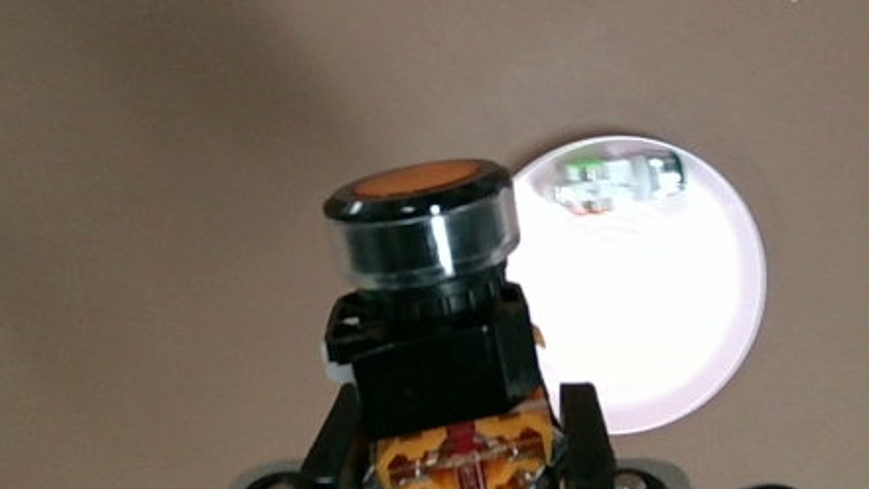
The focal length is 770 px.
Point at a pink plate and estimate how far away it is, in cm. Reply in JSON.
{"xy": [692, 300], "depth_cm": 48.5}
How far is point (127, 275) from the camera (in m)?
0.446
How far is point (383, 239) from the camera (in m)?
0.135
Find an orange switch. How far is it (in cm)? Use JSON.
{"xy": [426, 300], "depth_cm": 13.7}
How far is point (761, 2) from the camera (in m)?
0.479
